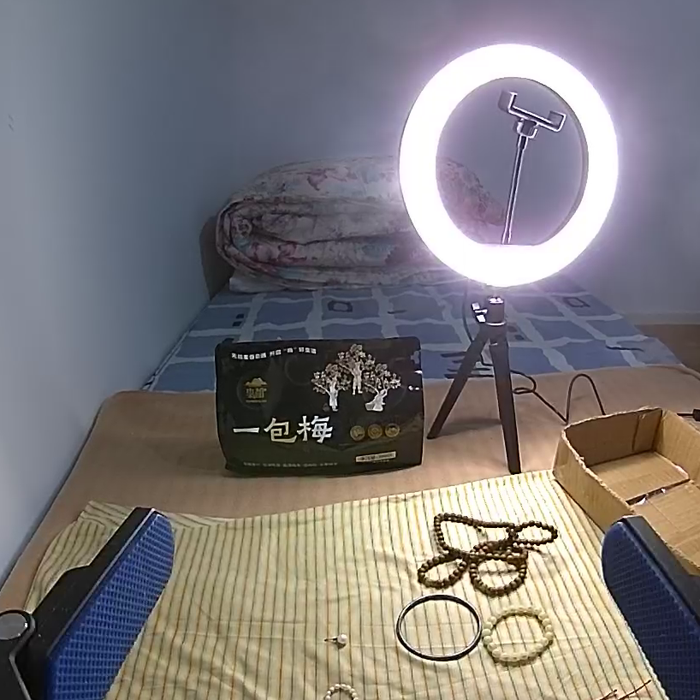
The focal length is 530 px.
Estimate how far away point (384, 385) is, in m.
0.598
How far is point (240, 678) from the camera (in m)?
0.344
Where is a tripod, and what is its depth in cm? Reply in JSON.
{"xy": [492, 335], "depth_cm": 59.3}
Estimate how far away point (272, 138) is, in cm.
163.7
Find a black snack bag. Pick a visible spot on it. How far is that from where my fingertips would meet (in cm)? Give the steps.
Where the fingertips would meet: at (381, 505), depth ~ 13.1 cm
Black snack bag: at (297, 408), depth ~ 58.4 cm
Ahead = object depth - fingertip depth = 58.4 - 13.1 = 45.3 cm
Right of the fingertips ~ -9.4 cm
Down from the fingertips ~ 1.1 cm
Straight-line distance = sqrt(ahead**2 + right**2 + down**2) = sqrt(45.3**2 + (-9.4)**2 + 1.1**2) = 46.3 cm
